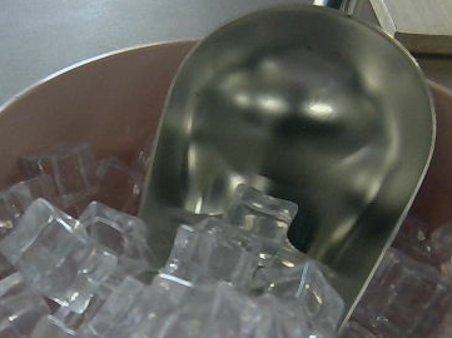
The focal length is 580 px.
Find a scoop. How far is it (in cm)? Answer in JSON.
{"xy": [298, 103], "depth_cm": 21.5}
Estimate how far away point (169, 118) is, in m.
0.225
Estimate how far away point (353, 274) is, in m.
0.207
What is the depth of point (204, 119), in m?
0.222
